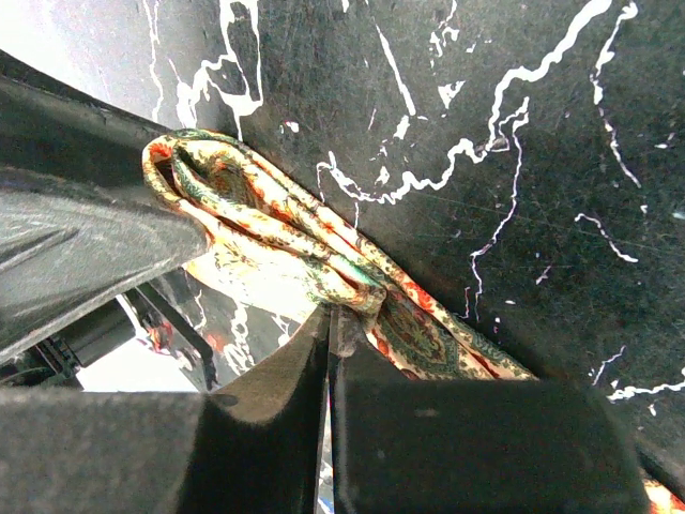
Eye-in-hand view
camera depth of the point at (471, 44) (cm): 8.3
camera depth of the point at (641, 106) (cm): 7.0
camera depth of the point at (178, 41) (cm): 14.8
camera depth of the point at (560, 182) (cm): 8.5
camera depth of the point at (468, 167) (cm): 9.7
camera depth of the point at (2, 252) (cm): 12.2
